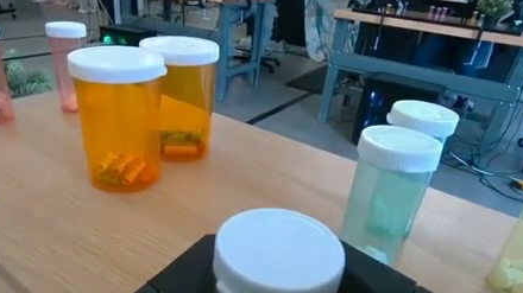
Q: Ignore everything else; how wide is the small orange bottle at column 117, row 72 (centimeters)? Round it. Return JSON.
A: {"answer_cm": 4}
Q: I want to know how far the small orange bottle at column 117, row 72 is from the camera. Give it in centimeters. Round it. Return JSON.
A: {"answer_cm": 17}
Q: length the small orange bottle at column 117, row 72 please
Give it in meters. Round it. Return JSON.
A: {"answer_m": 0.07}
